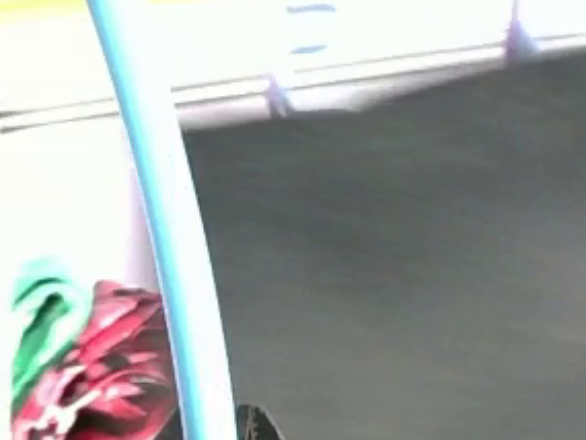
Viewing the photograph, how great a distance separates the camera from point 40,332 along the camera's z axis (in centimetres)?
68.6

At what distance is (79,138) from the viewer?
1028mm

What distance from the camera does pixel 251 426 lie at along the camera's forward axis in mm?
124

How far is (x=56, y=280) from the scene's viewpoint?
26.52 inches

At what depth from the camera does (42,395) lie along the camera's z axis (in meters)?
0.672

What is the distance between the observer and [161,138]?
0.313ft

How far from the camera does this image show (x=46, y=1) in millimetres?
397

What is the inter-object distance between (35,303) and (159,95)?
62.1 centimetres

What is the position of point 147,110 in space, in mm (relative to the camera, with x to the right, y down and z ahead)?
(-17, -13, 95)

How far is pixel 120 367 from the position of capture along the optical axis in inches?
29.09

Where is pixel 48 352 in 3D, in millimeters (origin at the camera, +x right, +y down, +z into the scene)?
(-215, 116, 682)
